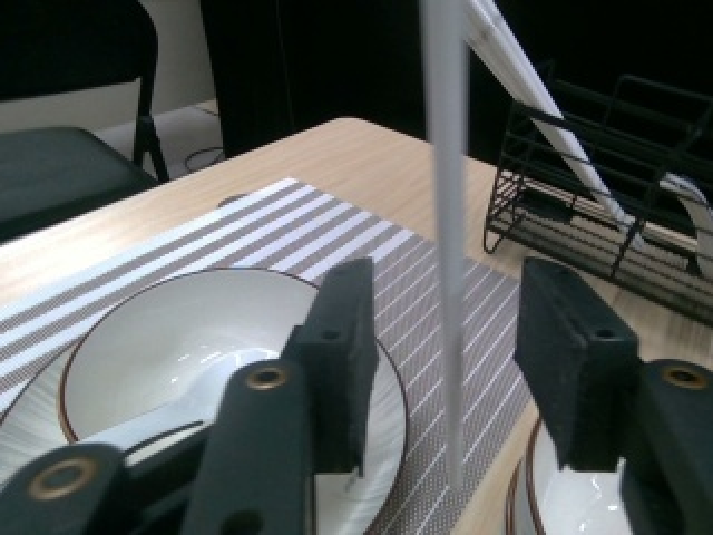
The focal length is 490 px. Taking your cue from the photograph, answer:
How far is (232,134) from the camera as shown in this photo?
147.0 cm

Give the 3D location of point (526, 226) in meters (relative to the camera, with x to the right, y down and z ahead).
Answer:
(0.152, -0.037, 0.419)

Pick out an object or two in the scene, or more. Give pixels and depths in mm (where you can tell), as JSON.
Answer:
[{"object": "stick", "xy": [446, 244]}, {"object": "white spoon", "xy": [145, 429]}, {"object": "white bowl", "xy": [186, 344], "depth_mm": 245}]

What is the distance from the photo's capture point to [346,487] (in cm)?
22.6

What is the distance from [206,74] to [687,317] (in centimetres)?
200.8

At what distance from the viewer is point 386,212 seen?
0.447m

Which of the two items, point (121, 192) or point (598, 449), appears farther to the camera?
point (121, 192)

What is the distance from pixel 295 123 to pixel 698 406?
159.9 centimetres

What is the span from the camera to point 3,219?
0.794 metres

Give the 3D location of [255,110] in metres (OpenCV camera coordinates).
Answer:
(-0.297, -0.467, 1.467)

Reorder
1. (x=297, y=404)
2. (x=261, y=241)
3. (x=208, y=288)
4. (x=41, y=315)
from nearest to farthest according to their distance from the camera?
(x=297, y=404) → (x=208, y=288) → (x=41, y=315) → (x=261, y=241)

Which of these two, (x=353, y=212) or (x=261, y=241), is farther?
(x=353, y=212)

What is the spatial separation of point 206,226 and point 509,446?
0.952 feet

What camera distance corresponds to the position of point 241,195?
45.5 centimetres

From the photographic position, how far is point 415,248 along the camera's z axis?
0.403m

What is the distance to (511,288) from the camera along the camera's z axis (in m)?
0.367

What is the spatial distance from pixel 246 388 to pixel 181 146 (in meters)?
2.021

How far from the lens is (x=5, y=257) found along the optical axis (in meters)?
0.366
